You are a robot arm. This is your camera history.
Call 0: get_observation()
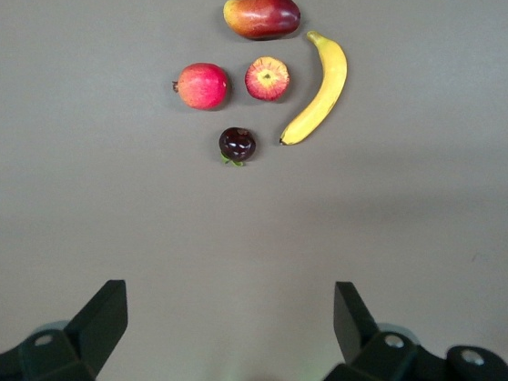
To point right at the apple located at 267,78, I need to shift 3.4cm right and 16.4cm up.
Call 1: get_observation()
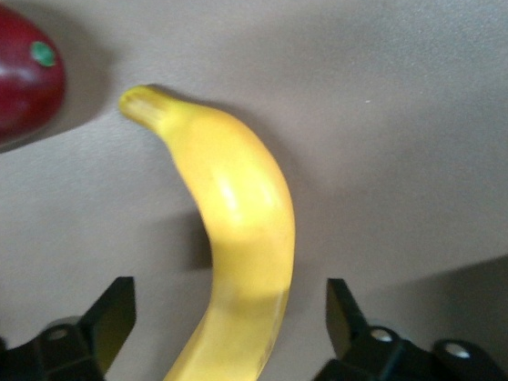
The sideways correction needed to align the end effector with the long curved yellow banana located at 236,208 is 0.4cm right.
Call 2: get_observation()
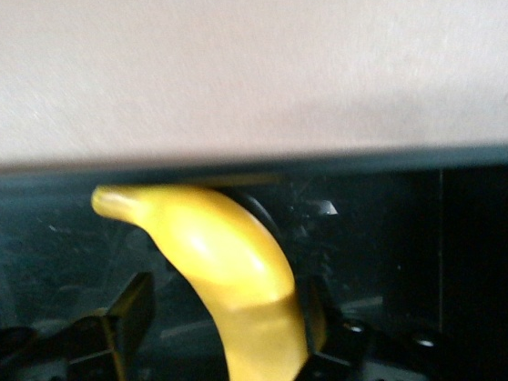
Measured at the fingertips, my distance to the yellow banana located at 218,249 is 4.4cm.
